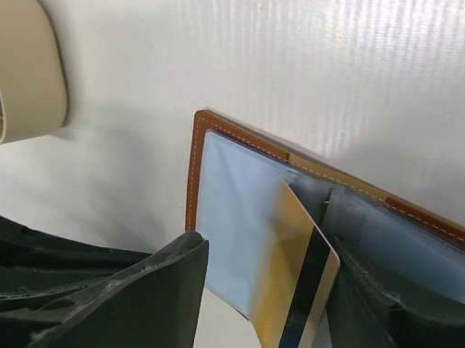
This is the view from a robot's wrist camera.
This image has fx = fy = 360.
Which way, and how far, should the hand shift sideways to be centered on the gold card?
right 1.3 centimeters
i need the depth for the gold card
about 14.1 centimeters
